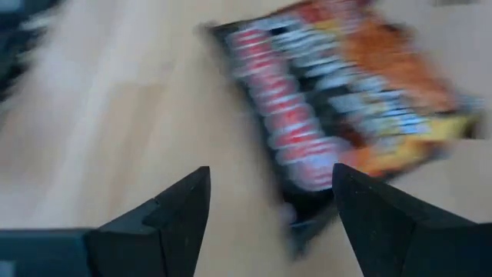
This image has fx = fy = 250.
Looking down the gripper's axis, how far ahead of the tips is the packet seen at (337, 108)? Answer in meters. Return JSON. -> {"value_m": 0.040}
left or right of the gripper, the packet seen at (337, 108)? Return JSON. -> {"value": "right"}
